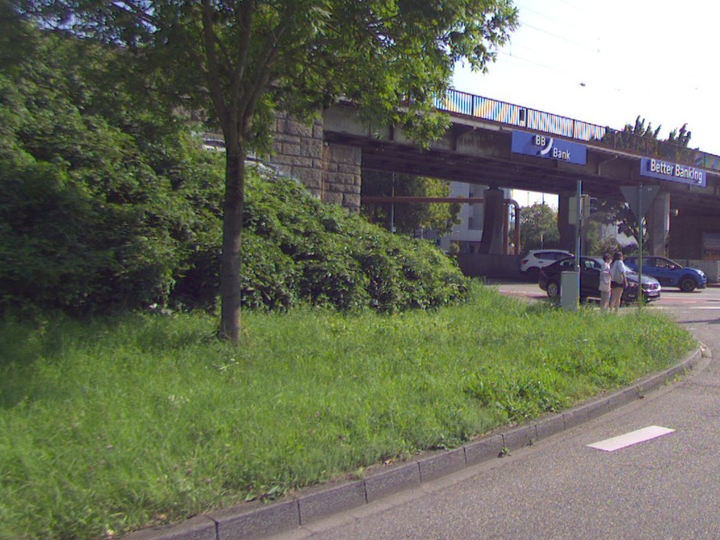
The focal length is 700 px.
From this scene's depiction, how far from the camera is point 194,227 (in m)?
11.9

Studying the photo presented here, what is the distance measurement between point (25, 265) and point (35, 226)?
1.44 meters

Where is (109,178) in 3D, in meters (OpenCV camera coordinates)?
(-3.89, -1.41, 11.96)

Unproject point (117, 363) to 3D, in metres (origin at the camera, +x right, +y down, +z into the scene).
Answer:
(-2.36, 0.89, 7.47)

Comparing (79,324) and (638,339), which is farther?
(638,339)

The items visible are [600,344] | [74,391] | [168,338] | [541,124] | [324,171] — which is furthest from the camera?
[541,124]

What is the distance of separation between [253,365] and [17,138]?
7.14 metres

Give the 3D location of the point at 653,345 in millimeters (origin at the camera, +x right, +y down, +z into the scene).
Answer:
(4089, 1016, 9312)

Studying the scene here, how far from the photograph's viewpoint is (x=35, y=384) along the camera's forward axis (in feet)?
21.3

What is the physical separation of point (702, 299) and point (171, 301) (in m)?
18.7

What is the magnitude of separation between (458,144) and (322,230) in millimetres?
16451

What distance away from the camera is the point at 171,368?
24.3ft

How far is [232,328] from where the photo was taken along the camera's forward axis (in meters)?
8.39

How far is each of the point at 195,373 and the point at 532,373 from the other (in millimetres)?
3440

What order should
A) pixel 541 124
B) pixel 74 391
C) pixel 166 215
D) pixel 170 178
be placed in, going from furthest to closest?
pixel 541 124, pixel 170 178, pixel 166 215, pixel 74 391

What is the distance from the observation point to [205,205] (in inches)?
570

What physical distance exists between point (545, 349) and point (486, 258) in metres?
28.4

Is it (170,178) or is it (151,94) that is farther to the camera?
(170,178)

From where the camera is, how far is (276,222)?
41.7 feet

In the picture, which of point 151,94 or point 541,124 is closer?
point 151,94

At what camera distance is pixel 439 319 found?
35.1ft

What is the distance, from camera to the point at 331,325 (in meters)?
10.1

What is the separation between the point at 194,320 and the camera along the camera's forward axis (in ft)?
30.2
